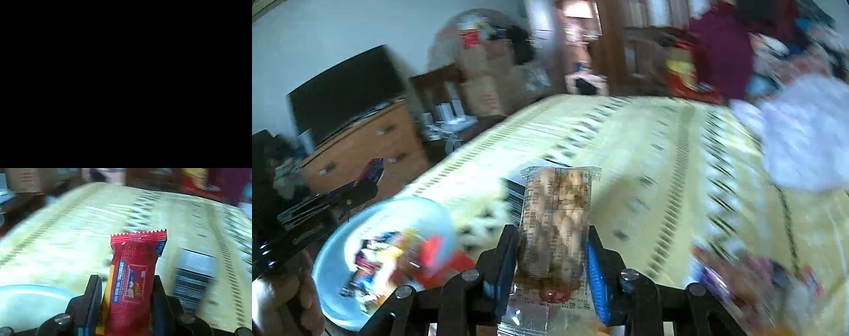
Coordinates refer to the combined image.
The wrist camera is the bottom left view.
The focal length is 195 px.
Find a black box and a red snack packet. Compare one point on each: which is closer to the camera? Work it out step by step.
Black box: pixel (195, 275), depth ≈ 30.4 cm
Red snack packet: pixel (133, 275), depth ≈ 10.5 cm
Depths: 10.5 < 30.4
Answer: red snack packet
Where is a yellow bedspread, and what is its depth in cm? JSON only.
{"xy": [157, 211], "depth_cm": 96.9}
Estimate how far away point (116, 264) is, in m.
0.11
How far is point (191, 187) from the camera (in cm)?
164.6
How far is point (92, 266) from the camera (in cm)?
56.6
